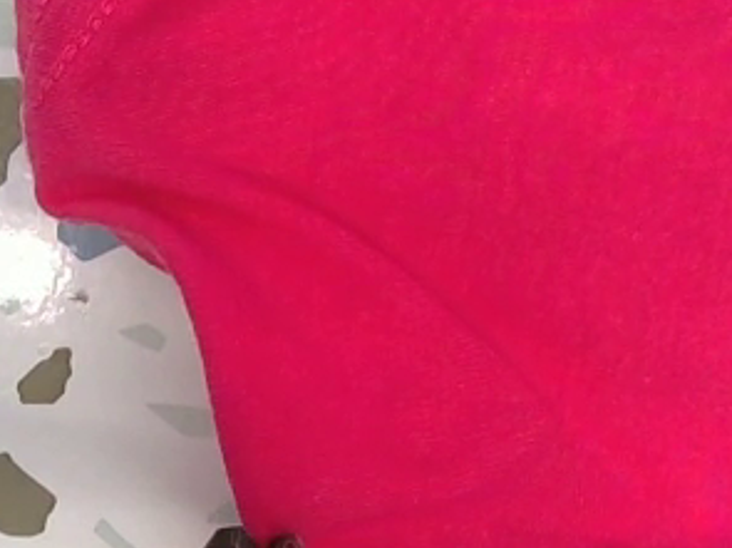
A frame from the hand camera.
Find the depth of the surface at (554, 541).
19.5 cm.
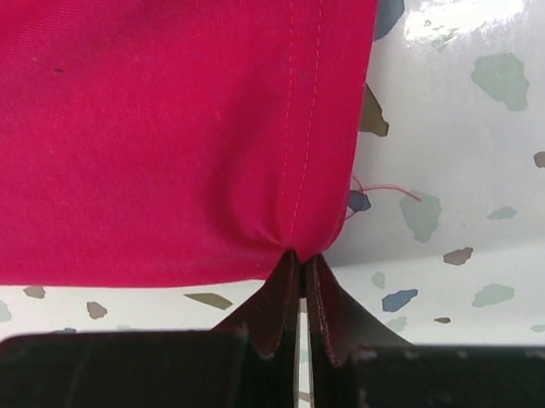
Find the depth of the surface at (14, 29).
11.3 cm.
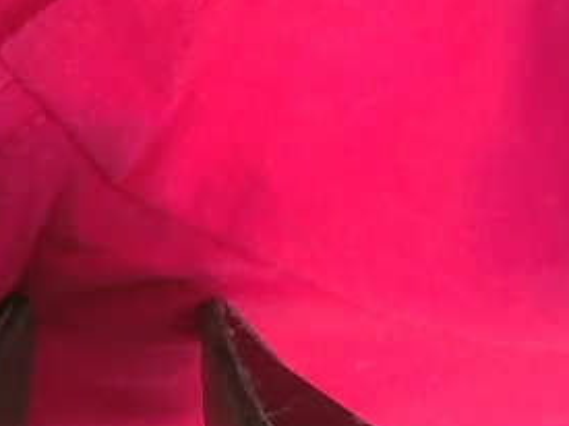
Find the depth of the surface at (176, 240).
14.0 cm.
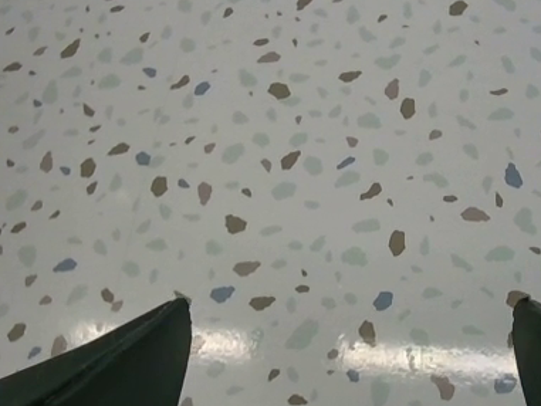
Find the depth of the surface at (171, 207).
46.8 cm.
